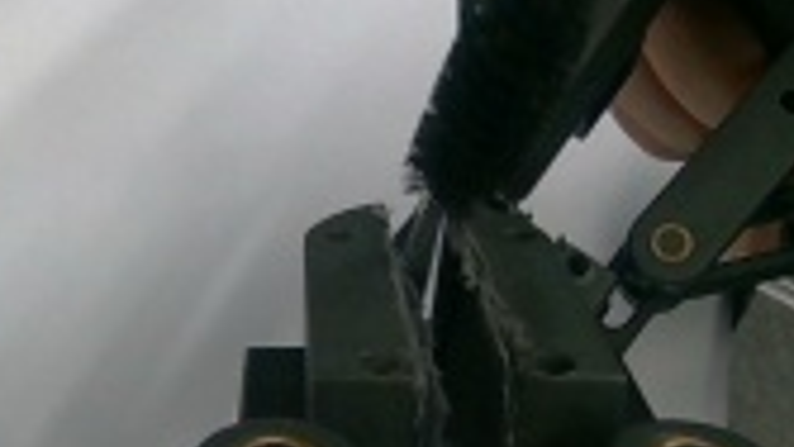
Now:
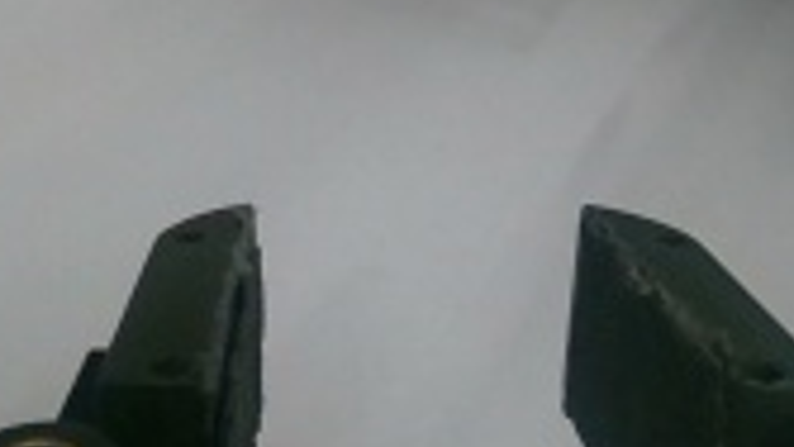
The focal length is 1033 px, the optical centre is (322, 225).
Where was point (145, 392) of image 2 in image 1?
on the gripper
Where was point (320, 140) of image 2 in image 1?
out of view
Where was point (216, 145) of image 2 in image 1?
out of view
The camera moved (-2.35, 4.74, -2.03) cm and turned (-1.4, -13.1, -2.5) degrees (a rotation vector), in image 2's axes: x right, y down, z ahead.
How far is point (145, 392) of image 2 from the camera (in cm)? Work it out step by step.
Same point in image 1: it moves with the camera, so can't triangulate
Estimated depth ≈ 7.4 cm
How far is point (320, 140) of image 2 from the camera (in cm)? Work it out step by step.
Same point in image 1: out of view, so can't triangulate
Estimated depth ≈ 25.1 cm
